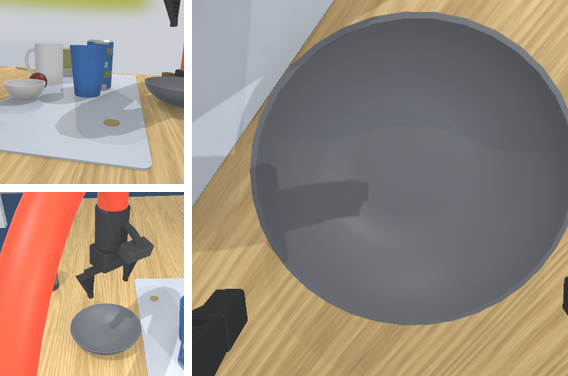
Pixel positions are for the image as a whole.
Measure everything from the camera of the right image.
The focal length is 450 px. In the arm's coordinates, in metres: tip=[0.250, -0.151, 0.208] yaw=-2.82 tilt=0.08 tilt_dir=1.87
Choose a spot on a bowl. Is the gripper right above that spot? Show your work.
Bowl: at (414, 168)
Where the gripper would land: (401, 159)
Offset right in the picture: about 0.007 m
Offset up in the picture: about -0.007 m
Picture right, in the arm's axes = (cos(yaw), sin(yaw)) = (cos(-2.82), sin(-2.82)) = (-0.949, -0.316)
Picture up, in the arm's axes = (-sin(yaw), cos(yaw)) = (0.316, -0.949)
Move = offset right * picture right + offset up * picture up = 0.007 * (-0.949, -0.316) + (-0.007) * (0.316, -0.949) = (-0.009, 0.004) m
New position = tip + move = (0.250, -0.151) + (-0.009, 0.004) = (0.241, -0.147) m
Distance to move = sqrt((-0.009)^2 + 0.004^2) = 0.010 m
Lined up (within 0.02 m)? 0.010 < 0.02, so yes
